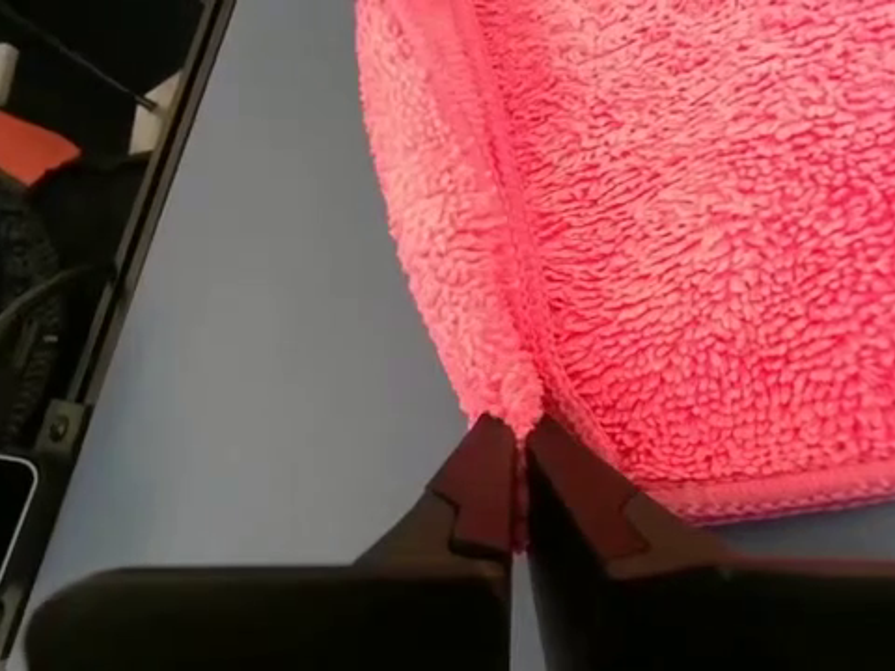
L/R offset to the towel seen at 715,185 from the tips?
41 millimeters right
Along the gripper's forward direction, how far do the fingertips have left to the towel seen at 715,185?
22 millimeters
